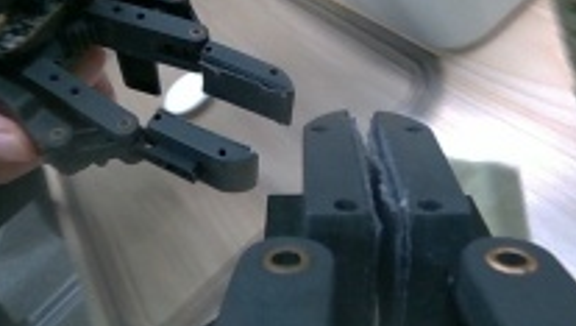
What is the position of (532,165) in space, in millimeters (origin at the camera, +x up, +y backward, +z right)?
(-1, -233, 95)

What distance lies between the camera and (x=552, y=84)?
0.249 metres

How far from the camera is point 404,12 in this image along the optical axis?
0.284m

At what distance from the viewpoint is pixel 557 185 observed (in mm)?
223

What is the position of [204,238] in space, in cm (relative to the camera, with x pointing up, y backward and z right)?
(-3.7, -30.5, -4.1)

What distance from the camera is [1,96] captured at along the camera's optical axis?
0.214 metres

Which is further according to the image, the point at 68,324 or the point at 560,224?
the point at 68,324

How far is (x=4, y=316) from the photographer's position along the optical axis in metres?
0.498

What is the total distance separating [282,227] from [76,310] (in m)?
1.428

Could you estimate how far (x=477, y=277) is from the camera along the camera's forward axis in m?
0.069

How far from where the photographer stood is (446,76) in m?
0.284

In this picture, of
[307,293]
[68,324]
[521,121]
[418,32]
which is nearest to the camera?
[307,293]

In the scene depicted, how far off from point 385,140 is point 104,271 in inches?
10.30

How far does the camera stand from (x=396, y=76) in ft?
0.987

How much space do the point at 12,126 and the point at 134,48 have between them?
5.7cm

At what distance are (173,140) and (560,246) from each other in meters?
0.139

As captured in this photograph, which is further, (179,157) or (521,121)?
(521,121)
